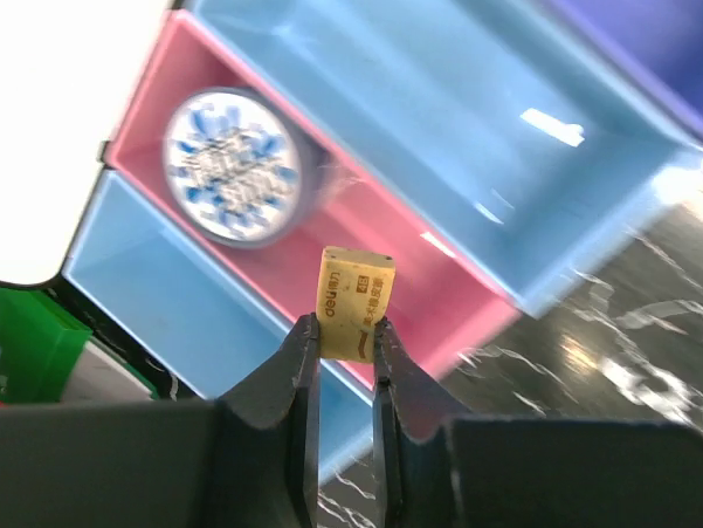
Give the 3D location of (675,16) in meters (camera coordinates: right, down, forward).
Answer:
(0.130, -0.099, 0.180)

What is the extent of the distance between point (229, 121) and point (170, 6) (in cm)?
9.1

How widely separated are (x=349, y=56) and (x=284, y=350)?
0.165 metres

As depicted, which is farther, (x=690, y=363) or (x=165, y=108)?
(x=690, y=363)

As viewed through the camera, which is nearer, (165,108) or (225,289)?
(165,108)

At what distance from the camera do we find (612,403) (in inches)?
9.74

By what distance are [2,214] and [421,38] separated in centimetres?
25.3

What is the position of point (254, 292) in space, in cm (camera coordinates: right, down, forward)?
(-4.3, 1.2, 20.2)

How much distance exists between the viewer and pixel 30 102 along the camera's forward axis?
0.228 metres

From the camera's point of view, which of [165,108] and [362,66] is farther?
[362,66]

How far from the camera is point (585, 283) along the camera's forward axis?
22.9cm

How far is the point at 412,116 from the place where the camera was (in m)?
0.221

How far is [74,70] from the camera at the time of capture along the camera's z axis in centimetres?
22.4

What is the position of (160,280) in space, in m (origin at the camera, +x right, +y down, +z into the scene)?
(-0.112, 0.010, 0.268)

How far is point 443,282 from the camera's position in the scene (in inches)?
9.65

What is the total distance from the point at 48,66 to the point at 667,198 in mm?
268

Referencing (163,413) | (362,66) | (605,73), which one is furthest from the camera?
(362,66)

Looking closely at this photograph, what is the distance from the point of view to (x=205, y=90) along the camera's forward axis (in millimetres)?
173

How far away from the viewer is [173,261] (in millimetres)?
284

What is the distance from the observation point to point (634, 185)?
15.2cm

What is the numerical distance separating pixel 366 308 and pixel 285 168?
0.069 meters

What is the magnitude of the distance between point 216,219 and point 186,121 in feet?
0.133

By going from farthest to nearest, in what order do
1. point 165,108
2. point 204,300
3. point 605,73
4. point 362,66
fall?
point 204,300 → point 362,66 → point 165,108 → point 605,73
